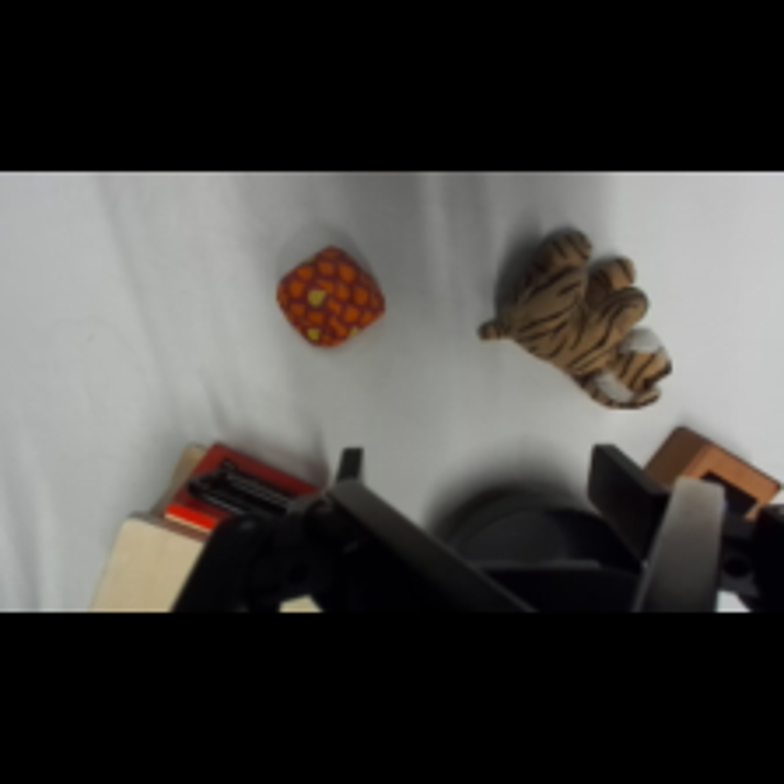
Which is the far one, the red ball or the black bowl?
the black bowl
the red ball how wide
around 6.2 centimetres
